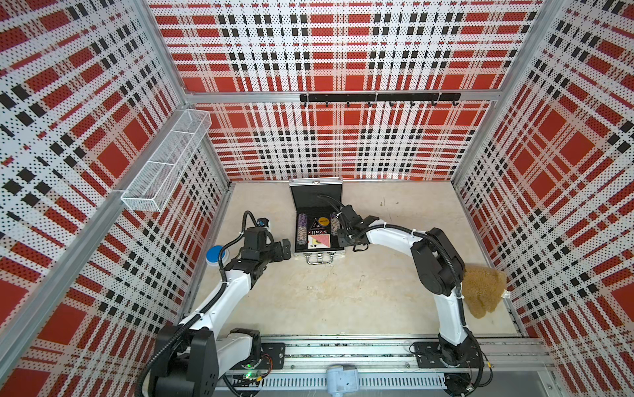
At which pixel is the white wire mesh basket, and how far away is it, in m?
(151, 190), 0.693 m
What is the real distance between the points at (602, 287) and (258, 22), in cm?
118.7
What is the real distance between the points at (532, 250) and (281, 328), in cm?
87.6
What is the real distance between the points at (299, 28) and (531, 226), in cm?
98.9
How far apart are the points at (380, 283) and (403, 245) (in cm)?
36.5
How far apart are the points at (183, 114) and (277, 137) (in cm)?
36.3
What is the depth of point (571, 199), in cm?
67.0
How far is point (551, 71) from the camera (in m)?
0.73
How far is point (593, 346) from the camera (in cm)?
62.0
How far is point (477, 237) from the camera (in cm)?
107.8
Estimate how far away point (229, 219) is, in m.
1.11
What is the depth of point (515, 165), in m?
0.88
